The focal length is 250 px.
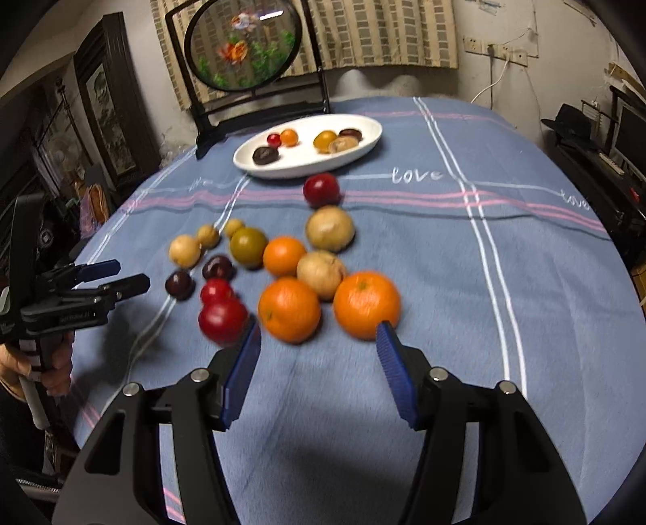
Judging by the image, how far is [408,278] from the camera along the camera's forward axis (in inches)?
7.55

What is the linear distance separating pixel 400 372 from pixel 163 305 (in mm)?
247

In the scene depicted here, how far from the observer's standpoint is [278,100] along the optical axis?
41.79 inches

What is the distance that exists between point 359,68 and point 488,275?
113.4cm

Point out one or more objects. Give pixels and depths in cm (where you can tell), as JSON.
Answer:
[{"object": "red plum", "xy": [222, 321], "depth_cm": 16.2}, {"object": "framed round screen", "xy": [242, 49]}]

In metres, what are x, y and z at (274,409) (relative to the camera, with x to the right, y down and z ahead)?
(-0.030, 0.096, 0.141)

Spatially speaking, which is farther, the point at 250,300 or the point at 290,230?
the point at 290,230

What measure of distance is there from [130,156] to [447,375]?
1.933 m

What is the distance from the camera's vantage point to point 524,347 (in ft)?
0.410

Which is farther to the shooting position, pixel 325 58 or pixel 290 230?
pixel 325 58

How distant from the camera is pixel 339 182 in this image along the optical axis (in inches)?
12.26

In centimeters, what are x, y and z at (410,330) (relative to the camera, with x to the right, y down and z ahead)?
(6.4, 4.7, 16.2)

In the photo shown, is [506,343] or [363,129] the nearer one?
[506,343]

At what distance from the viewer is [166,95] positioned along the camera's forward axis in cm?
106.9

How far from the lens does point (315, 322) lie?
163 millimetres

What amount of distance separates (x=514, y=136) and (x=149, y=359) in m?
0.680

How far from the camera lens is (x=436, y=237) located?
0.216 metres

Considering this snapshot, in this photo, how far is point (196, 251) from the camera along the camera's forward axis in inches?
10.00
